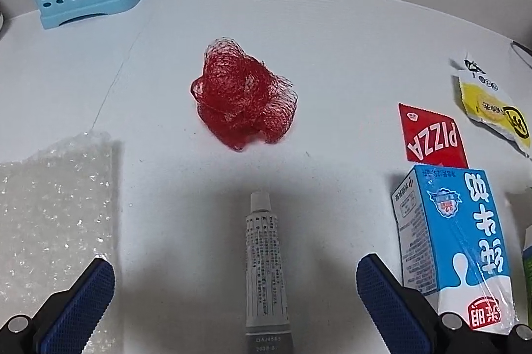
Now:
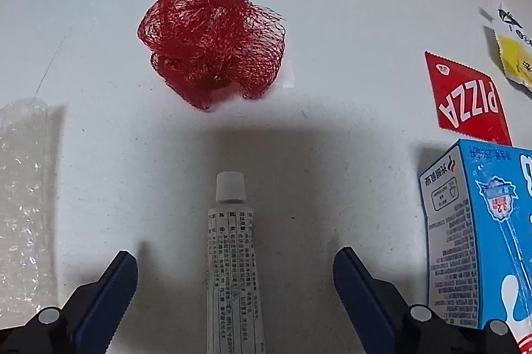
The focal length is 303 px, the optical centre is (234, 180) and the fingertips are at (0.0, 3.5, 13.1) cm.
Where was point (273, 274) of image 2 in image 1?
[291, 260]
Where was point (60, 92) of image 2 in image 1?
[115, 128]
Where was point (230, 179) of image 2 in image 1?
[260, 196]
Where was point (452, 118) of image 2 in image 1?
[417, 153]
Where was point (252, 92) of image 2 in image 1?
[272, 138]
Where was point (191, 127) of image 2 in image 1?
[228, 162]
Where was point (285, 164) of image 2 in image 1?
[296, 187]
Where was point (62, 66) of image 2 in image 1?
[115, 108]
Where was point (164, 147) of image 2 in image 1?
[209, 176]
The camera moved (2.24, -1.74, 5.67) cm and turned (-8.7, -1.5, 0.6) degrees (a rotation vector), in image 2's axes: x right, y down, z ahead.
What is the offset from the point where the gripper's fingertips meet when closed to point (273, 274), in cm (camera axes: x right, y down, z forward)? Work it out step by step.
In image 1: (291, 260)
Lens distortion: small
Corrected for the turn = (291, 260) rotated by (8.7, 1.5, -0.6) degrees = (298, 212)
Shift in y = 212 − 274 = -62 px
Pixels from centre = 212 − 180 = 32 px
Depth = (focal length × move down − pixels from centre × move ahead) ÷ shift = (303 × (-1.74) − 32 × 5.67) ÷ (-62) = (-527.22 − 181.44) ÷ (-62) = -708.66 ÷ (-62) = 11.4 cm
Right of the camera ≈ 1.5 cm
Down from the camera ≈ 3.7 cm
From the fingertips = (right, down, depth) − fingertips = (1.5, 3.7, 11.4) − (0.0, 3.5, 13.1) = (1.5, 0.2, -1.7) cm
Would the fingertips close on that exact spot? yes
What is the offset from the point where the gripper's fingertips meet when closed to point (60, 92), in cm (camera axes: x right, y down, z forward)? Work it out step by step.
In image 1: (115, 128)
Lens distortion: too large to triangulate
Depth by eye ≈ 16.8 cm
Right of the camera ≈ -11.4 cm
Down from the camera ≈ -5.7 cm
From the fingertips = (right, down, depth) − fingertips = (-11.4, -5.7, 16.8) − (0.0, 3.5, 13.1) = (-11.4, -9.2, 3.7) cm
Would the fingertips close on that exact spot? no
